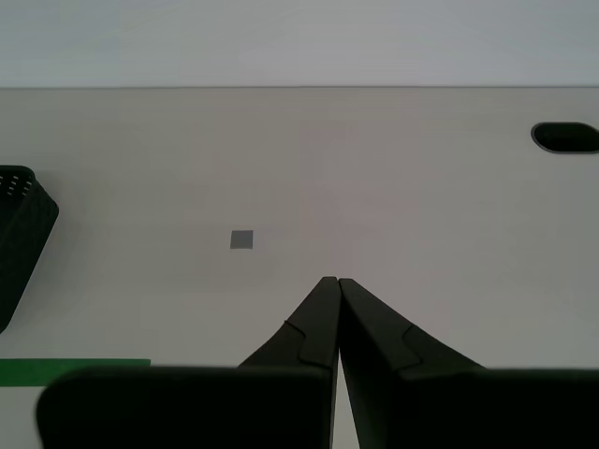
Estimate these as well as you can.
Q1. Please tell me the depth of the spot at (488, 66) as seen from the camera. In metres, please. Round it.
A1. ~0.52 m

Q2. Depth-wise, the spot at (215, 20) or the spot at (493, 268): which comes first?
A2. The spot at (493, 268)

Q3. closer one? the spot at (326, 52) / the spot at (336, 333)
A3. The spot at (336, 333)

Q4. farther from camera: the spot at (429, 312) or the spot at (490, 124)?
A4. The spot at (490, 124)

